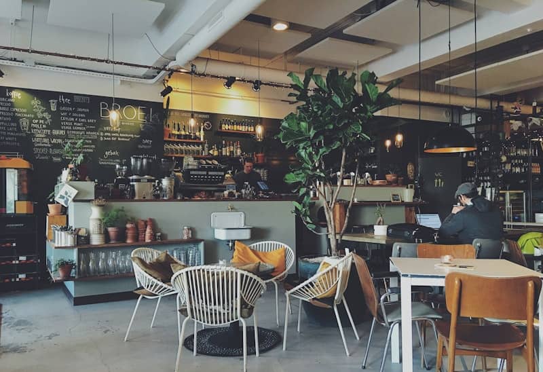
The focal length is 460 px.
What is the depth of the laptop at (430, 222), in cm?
667.2
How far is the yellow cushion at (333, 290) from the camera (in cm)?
399.4
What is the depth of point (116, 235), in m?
5.78
